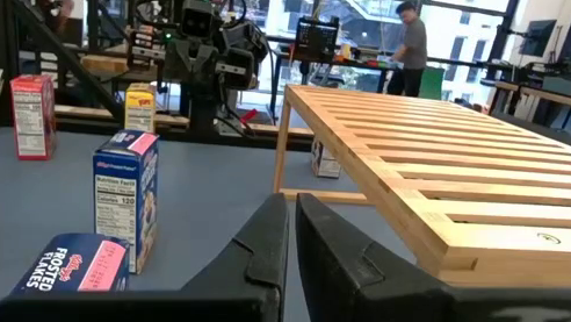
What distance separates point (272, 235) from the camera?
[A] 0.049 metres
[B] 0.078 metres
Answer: [B] 0.078 metres
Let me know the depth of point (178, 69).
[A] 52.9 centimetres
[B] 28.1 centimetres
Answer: [A] 52.9 centimetres
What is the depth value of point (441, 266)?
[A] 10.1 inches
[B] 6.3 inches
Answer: [B] 6.3 inches
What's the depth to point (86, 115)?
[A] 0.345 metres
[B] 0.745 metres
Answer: [B] 0.745 metres
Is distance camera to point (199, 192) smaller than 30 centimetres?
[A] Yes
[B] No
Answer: [B] No
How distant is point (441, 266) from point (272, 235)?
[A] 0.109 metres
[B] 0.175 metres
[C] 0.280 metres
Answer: [A] 0.109 metres
